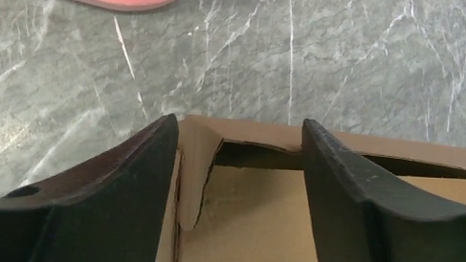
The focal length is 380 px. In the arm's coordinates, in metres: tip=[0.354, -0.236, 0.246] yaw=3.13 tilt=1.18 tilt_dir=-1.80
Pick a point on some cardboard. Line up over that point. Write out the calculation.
Cardboard: pixel (236, 227)
Spot straight below the gripper: (220, 130)
Gap right in the image: about 0.023 m
Gap up in the image: about -0.045 m
Image right, in the arm's axes = (cos(yaw), sin(yaw)) = (cos(3.13), sin(3.13)) = (-1.000, 0.012)
Image up, in the arm's axes = (-sin(yaw), cos(yaw)) = (-0.012, -1.000)
Move = gap right * image right + gap up * image up = 0.023 * (-1.000, 0.012) + (-0.045) * (-0.012, -1.000) = (-0.022, 0.045) m
Target = tip + move = (0.354, -0.236) + (-0.022, 0.045) = (0.332, -0.191) m
Distance to move = sqrt((-0.022)^2 + 0.045^2) = 0.050 m
Lined up before the move (within 0.02 m)? 0.050 >= 0.02, so no
